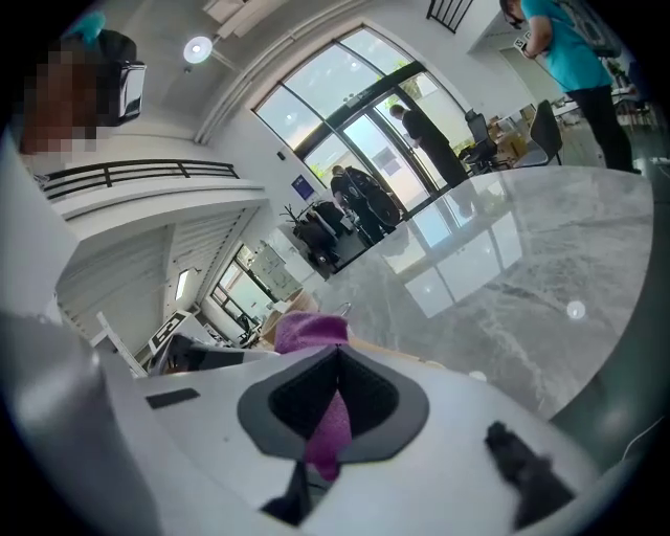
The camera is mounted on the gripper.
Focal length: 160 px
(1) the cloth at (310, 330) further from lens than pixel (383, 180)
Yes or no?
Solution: no
